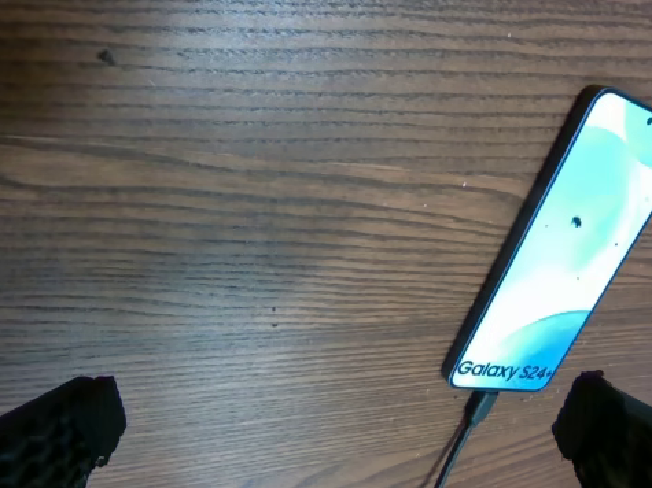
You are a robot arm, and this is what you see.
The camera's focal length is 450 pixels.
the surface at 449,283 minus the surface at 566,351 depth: -1.6 inches
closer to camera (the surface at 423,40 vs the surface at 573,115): the surface at 423,40
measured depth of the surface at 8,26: 4.6 inches
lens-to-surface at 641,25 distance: 7.3 inches
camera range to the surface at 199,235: 6.2 inches
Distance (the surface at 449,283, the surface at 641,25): 5.3 inches
